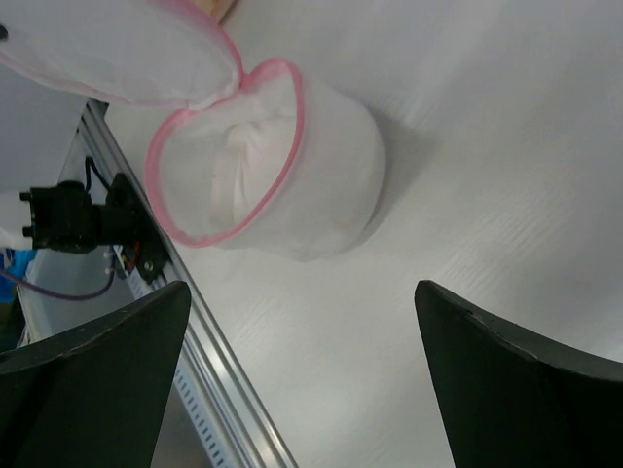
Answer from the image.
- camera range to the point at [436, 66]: 305 millimetres
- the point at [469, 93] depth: 290 millimetres
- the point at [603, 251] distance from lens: 241 millimetres
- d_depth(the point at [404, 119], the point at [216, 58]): 63 millimetres
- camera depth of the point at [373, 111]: 337 millimetres
